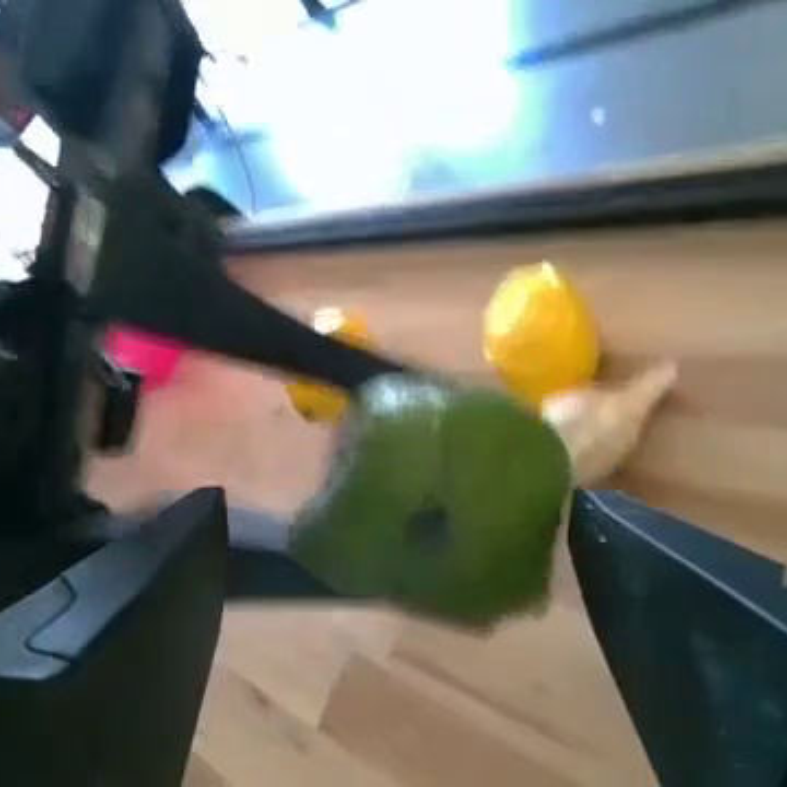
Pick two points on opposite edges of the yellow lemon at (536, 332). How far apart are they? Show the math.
Actual size ≈ 4.7 cm
Edge pixels: (486, 357), (586, 309)
Apparent size = √((586 − 486)² + (357 − 309)²) = 111 px
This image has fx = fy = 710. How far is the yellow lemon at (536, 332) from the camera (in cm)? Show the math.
Distance from the camera = focal length × actual size ÷ apparent size = 710 × 4.7 ÷ 111 = 30.1 cm
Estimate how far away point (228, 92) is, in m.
3.618
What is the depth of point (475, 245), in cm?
42.1
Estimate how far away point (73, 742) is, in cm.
5.6
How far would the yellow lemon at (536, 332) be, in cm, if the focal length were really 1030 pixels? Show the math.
Distance from the camera = focal length × actual size ÷ apparent size = 1030 × 4.7 ÷ 111 = 43.6 cm
